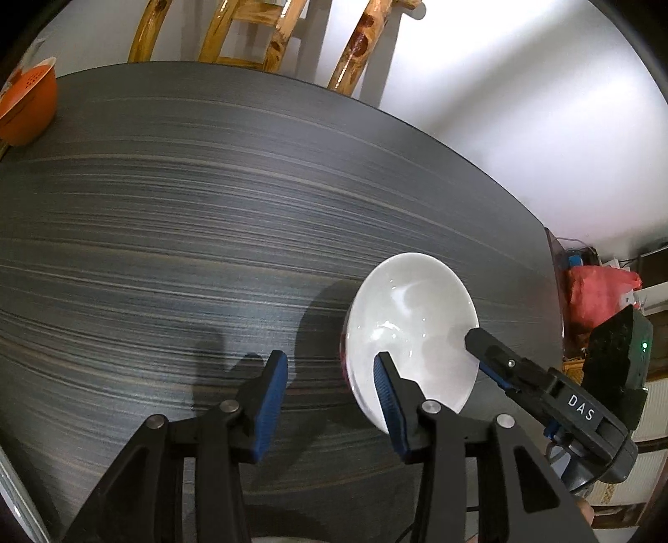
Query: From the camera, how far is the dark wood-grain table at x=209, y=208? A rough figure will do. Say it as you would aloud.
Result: Six inches.
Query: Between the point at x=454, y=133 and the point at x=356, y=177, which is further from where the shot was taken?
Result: The point at x=454, y=133.
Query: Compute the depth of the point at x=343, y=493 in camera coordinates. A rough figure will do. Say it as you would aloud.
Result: Six inches.
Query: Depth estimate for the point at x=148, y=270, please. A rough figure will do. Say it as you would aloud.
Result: Five inches.
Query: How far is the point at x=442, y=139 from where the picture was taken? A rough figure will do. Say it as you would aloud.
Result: Nineteen inches.
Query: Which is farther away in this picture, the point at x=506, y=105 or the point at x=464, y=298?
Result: The point at x=506, y=105.
